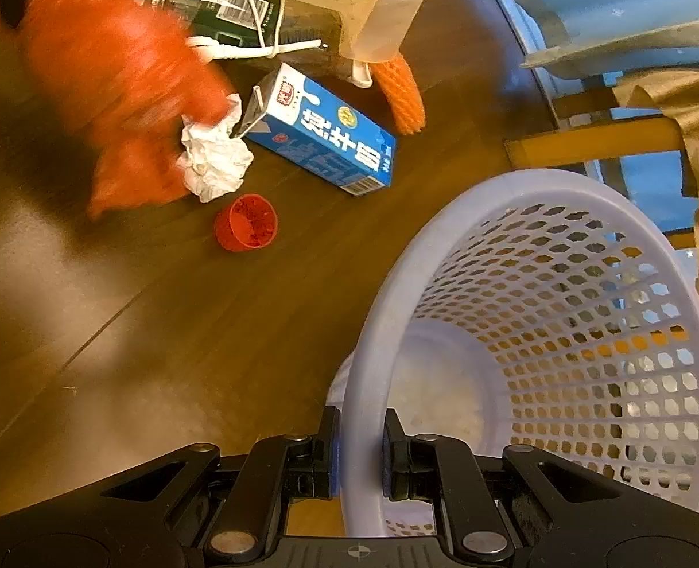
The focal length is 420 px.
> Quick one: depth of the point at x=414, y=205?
around 415 mm
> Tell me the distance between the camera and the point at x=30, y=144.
around 184 mm
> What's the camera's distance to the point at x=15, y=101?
around 176 mm
